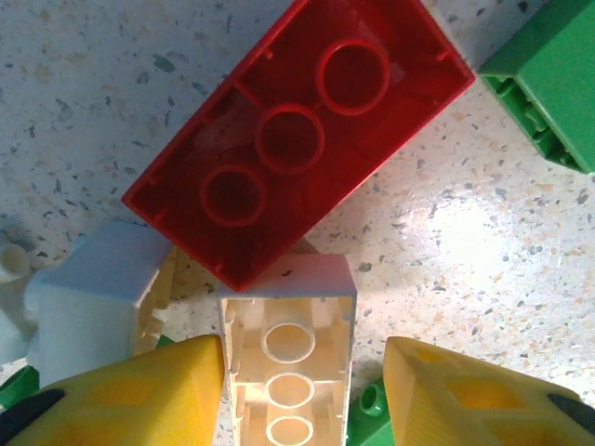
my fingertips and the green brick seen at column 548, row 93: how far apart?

8.1 centimetres

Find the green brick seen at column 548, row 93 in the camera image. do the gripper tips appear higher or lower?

lower

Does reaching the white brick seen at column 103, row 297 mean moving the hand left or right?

left

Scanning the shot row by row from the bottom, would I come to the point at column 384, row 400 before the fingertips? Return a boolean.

true

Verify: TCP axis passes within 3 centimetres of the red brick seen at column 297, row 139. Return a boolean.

false

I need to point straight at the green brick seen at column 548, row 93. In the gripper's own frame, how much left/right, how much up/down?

right: 5.0 centimetres, up: 6.3 centimetres

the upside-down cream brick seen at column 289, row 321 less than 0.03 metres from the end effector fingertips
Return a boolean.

true

